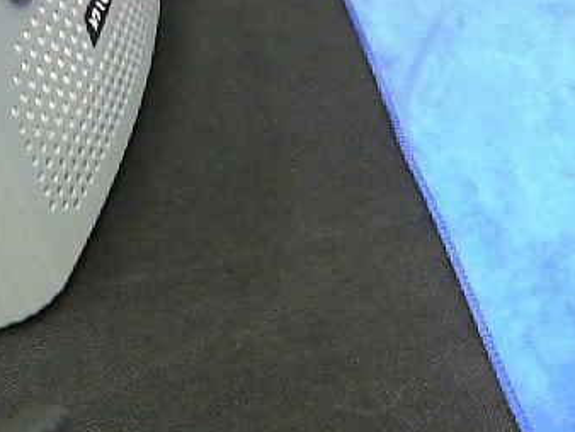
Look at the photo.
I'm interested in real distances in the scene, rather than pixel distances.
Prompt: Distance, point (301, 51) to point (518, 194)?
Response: Point (518, 194) lies at a distance from point (301, 51) of about 19.7 centimetres.

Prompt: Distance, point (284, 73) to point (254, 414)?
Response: Point (254, 414) lies at a distance from point (284, 73) of about 26.5 centimetres.

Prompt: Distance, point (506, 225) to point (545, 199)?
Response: Point (545, 199) lies at a distance from point (506, 225) of about 3.2 centimetres.

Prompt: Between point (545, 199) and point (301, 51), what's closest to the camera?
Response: Between point (545, 199) and point (301, 51), the one more in the foreground is point (545, 199).

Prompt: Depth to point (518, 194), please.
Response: Point (518, 194) appears at a camera distance of 49.1 centimetres.

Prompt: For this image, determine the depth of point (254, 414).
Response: The depth of point (254, 414) is 40.4 centimetres.

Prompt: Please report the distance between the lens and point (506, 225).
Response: In this image, the depth of point (506, 225) is roughly 47.6 centimetres.

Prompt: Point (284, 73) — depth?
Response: Point (284, 73) sits 58.5 centimetres from the camera.

